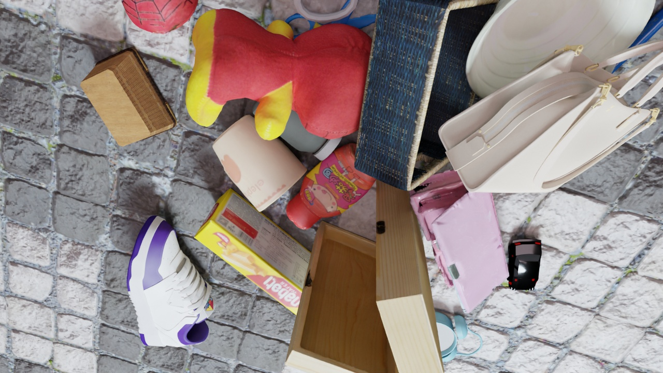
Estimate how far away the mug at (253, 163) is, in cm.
62.0
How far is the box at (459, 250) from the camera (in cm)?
59.5
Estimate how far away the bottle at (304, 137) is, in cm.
58.8
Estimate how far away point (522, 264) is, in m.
0.652
